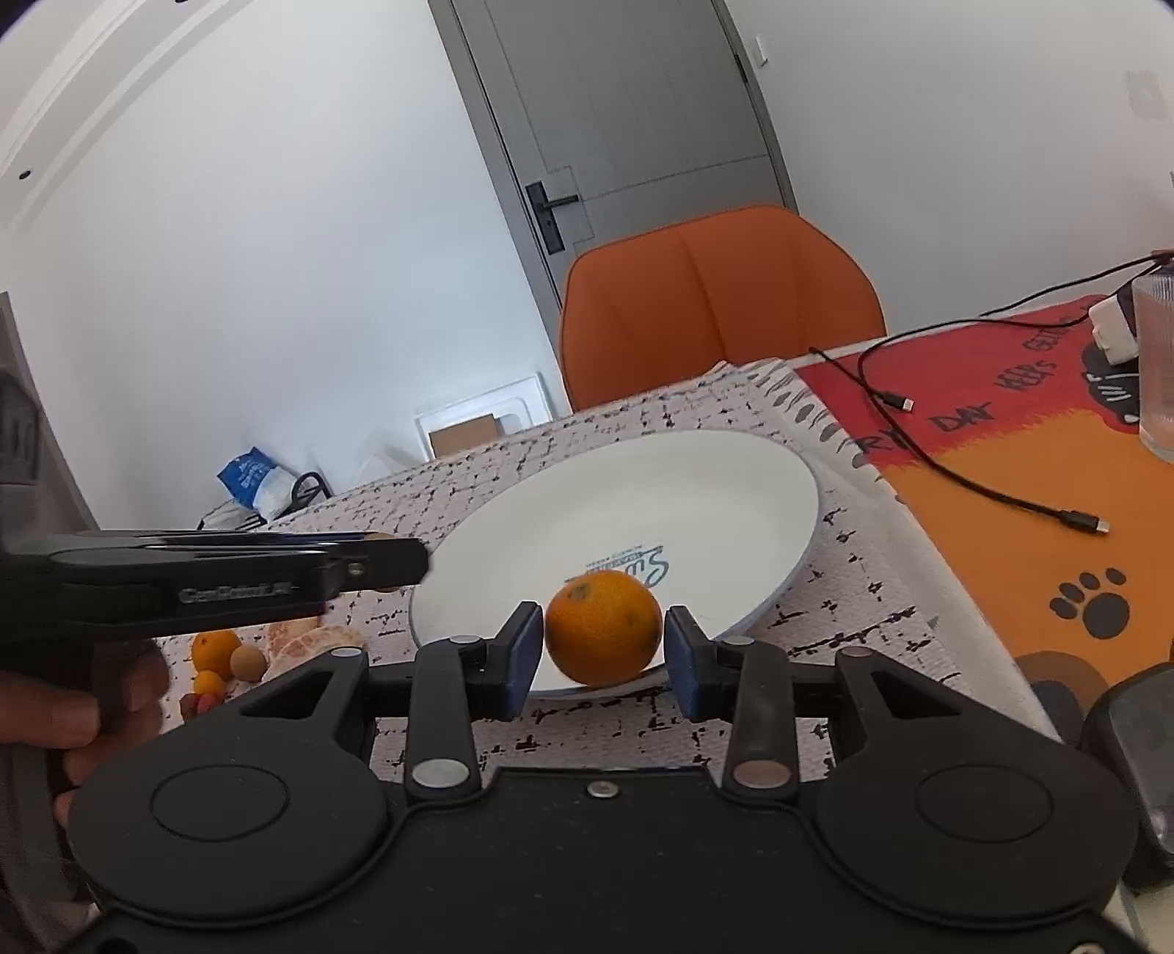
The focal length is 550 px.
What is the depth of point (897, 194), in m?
0.919
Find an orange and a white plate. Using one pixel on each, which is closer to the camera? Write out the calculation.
Orange: at (605, 617), depth ≈ 12.4 cm
White plate: at (706, 514), depth ≈ 29.7 cm
Depths: 12.4 < 29.7
Closer to the camera: orange
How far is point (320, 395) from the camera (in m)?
1.797
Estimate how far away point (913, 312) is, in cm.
105.6
